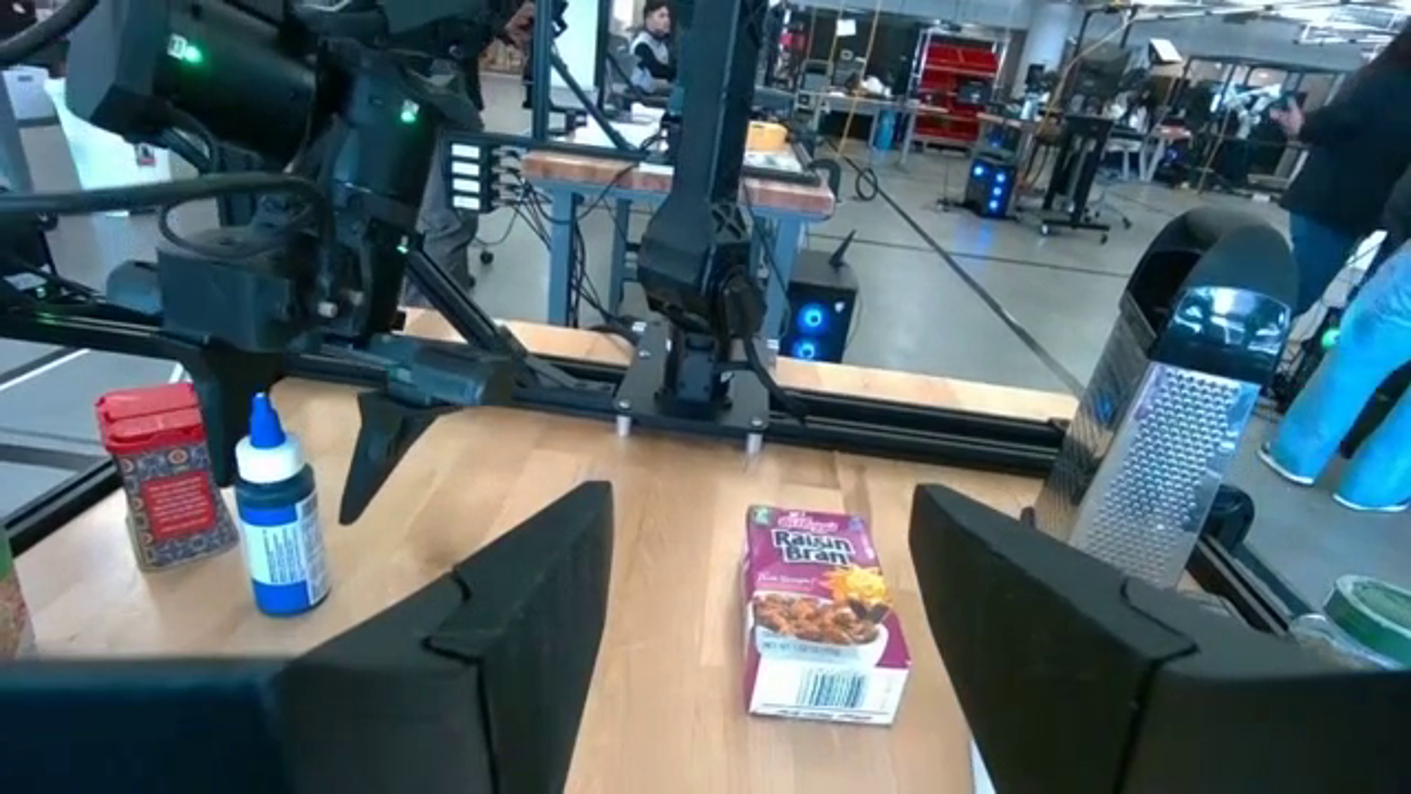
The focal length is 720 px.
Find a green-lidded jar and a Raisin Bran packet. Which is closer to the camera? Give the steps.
Green-lidded jar: pixel (1370, 605), depth ≈ 30.0 cm
Raisin Bran packet: pixel (825, 647), depth ≈ 33.9 cm
Depths: 30.0 < 33.9
Answer: green-lidded jar
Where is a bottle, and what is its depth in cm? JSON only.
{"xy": [276, 499], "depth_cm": 34.0}
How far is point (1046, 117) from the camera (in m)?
5.138
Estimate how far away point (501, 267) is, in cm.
343.5
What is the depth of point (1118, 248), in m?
5.287
